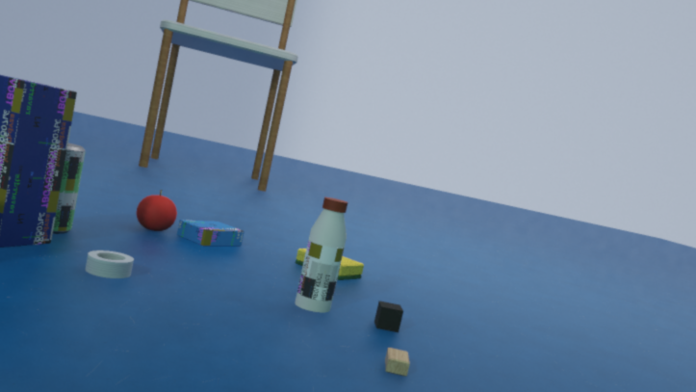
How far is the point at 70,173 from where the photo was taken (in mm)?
844

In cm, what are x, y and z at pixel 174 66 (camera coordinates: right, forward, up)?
(-64.0, 229.3, 47.6)

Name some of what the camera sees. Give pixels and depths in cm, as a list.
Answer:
- box [210, 233]: 98.7 cm
- block [397, 361]: 59.0 cm
- bottle [322, 258]: 74.2 cm

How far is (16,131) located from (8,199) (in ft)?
0.264

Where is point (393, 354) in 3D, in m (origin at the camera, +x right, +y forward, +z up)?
(0.045, 0.602, -0.157)

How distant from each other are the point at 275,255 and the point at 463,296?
32.7 centimetres

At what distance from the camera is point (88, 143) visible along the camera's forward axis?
2.358m

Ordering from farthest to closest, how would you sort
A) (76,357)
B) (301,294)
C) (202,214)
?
(202,214)
(301,294)
(76,357)

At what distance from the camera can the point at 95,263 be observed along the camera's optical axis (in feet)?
2.290

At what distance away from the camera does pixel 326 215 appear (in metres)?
0.747

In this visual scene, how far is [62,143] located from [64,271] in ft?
0.580

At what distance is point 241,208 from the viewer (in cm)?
150.7

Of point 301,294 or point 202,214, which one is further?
point 202,214

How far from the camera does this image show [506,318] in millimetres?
946

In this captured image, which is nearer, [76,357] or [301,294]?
[76,357]

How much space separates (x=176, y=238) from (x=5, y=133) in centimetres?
33.4

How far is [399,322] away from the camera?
0.735 meters

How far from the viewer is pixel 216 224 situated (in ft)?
3.432
